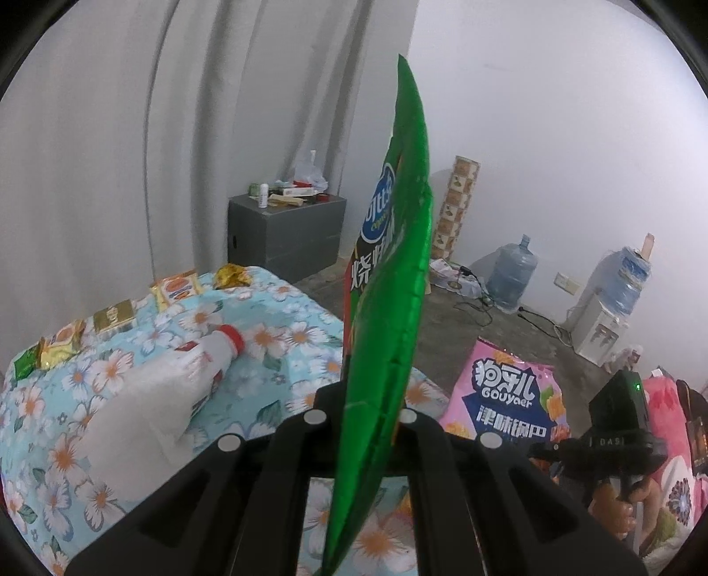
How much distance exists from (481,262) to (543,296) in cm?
51.5

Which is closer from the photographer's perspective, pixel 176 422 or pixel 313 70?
pixel 176 422

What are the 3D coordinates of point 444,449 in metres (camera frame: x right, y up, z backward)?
(0.024, -0.040, -0.062)

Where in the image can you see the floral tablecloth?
(53, 443)

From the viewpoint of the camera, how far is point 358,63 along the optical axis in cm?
113.4

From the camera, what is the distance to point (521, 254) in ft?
4.662

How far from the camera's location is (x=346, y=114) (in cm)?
133.8

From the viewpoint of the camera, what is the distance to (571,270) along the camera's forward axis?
1376 millimetres

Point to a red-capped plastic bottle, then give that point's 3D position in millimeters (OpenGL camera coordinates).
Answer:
[207,359], at (-147, -62, -241)

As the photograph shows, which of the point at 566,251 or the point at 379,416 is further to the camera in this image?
the point at 566,251

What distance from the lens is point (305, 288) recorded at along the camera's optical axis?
1409 mm

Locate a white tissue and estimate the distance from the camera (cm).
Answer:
(141, 412), 15.6 cm

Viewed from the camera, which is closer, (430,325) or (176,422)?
(176,422)

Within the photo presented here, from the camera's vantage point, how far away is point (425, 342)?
3.903ft

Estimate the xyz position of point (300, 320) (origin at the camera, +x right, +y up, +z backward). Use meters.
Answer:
(-0.077, -0.033, -0.392)

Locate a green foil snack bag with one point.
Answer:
[398, 265]

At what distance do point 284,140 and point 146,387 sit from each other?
1.399 m

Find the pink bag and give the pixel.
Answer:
(508, 394)

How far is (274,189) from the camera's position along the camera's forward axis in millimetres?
1292

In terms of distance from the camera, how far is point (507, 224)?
153.3cm

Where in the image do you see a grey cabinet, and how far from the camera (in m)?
[288, 231], 1.201 m

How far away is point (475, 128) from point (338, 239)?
1.165m

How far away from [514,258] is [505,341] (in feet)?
1.719
